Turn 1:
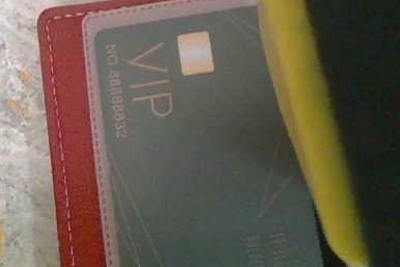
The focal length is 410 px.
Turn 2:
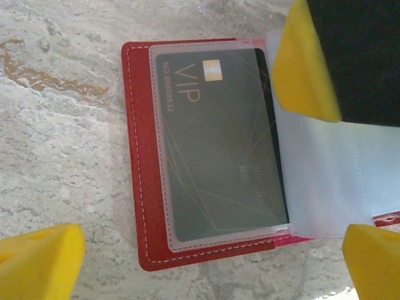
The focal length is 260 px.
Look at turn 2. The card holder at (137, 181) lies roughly 0.05 meters from the fingertips.
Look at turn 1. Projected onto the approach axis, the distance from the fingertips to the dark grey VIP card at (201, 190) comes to 0.01 meters.
